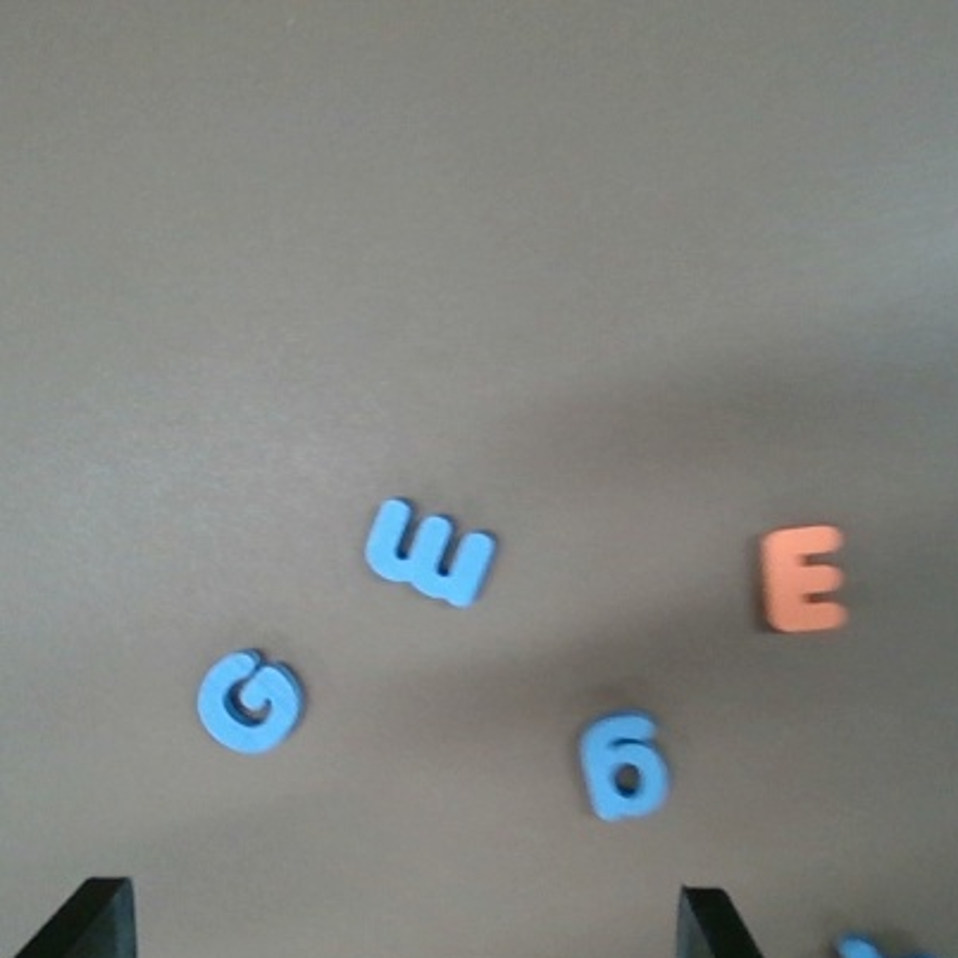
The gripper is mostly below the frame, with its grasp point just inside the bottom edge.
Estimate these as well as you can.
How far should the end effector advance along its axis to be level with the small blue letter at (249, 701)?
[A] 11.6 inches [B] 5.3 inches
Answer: [B]
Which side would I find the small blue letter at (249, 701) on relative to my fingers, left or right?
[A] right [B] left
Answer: [B]
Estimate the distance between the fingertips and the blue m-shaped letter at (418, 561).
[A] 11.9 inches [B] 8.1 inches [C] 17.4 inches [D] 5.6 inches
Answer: [D]
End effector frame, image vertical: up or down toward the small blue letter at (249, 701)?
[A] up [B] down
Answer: [A]
